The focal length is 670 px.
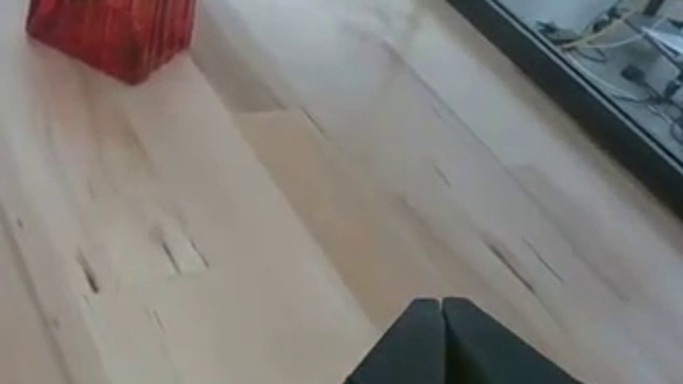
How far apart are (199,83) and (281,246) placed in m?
0.099

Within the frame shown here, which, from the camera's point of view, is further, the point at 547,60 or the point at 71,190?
the point at 547,60

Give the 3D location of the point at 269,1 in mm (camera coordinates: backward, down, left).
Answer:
(-387, -109, 41)

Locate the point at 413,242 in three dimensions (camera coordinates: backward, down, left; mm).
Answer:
(-274, 21, -30)

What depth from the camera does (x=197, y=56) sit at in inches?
12.58

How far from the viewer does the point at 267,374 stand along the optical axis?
0.204m

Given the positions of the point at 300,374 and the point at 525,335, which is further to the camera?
the point at 525,335

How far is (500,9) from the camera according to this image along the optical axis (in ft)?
1.520

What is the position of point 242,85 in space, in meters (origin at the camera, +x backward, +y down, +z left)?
(-0.315, -0.049, 0.045)

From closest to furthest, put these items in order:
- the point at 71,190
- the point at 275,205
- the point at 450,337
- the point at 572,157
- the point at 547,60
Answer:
the point at 450,337 < the point at 71,190 < the point at 275,205 < the point at 572,157 < the point at 547,60

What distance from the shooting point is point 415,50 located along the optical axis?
40.8 cm

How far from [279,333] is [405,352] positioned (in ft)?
0.459

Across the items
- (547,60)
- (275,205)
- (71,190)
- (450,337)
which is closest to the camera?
(450,337)

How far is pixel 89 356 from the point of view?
189mm

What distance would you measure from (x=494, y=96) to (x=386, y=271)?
0.184 meters

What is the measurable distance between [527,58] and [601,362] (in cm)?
24.0

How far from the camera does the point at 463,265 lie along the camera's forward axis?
0.274 m

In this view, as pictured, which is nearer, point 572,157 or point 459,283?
point 459,283

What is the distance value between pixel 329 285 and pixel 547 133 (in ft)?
0.681

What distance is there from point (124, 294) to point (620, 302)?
8.22 inches

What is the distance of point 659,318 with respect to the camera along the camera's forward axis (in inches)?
11.54

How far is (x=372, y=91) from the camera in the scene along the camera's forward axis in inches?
13.90

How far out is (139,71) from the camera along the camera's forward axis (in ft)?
0.928
